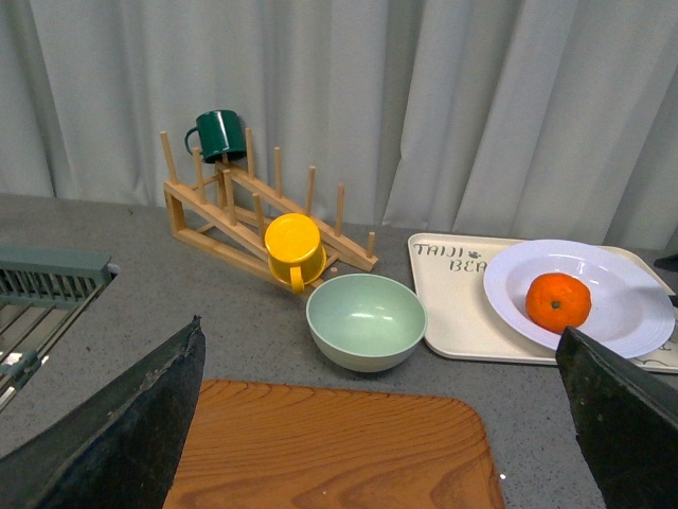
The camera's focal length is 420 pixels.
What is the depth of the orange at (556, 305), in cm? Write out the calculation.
True span ≈ 7.5 cm
Edge pixels: (547, 329), (570, 275)
Span in the image = √((570 − 547)² + (329 − 275)²) = 59 px
Depth = focal length × true span ÷ span in the image = 420 × 7.5 ÷ 59 = 53.4 cm
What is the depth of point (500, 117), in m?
0.626
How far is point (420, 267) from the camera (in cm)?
65.7
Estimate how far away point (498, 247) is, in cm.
72.6
